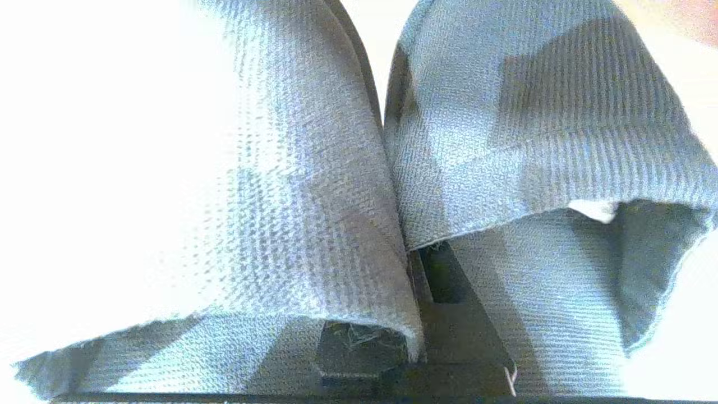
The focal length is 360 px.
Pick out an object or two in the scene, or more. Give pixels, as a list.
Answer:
- slippers (404,185)

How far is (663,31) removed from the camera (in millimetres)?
255
